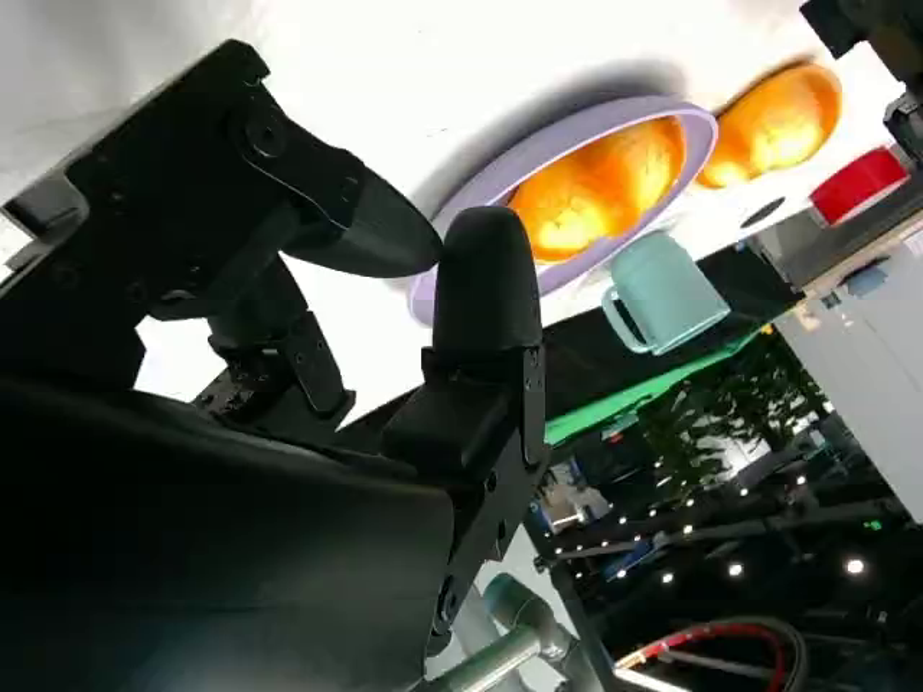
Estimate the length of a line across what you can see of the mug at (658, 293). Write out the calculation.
Physical span ≈ 9.2 cm
Edges: (613, 328), (696, 265)
Span in the image = √((696 - 613)² + (328 - 265)²) = 104 px
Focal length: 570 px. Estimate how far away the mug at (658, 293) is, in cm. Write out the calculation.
Depth = focal length × physical span / span in the image = 570 × 9.2 / 104 = 50.4 cm
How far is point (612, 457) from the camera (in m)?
3.862
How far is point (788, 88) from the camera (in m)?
0.326
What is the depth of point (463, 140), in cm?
23.9
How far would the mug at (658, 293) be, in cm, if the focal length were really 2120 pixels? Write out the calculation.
Depth = focal length × physical span / span in the image = 2120 × 9.2 / 104 = 187.5 cm
